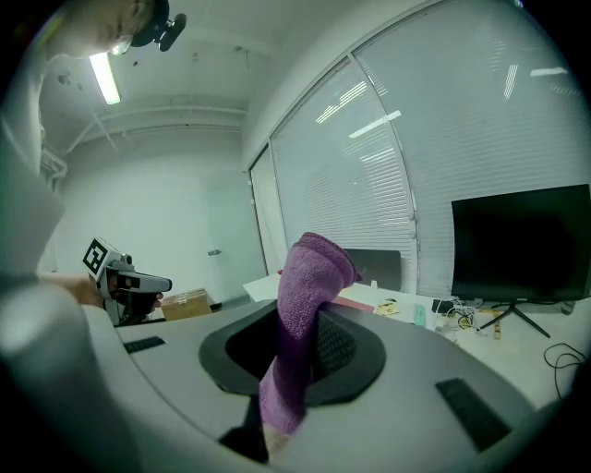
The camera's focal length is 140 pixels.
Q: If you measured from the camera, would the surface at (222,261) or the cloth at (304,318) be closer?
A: The cloth at (304,318)
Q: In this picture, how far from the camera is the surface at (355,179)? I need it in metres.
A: About 0.79 m
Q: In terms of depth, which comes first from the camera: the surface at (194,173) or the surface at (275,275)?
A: The surface at (275,275)
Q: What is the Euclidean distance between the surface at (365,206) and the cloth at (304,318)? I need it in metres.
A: About 0.83 m
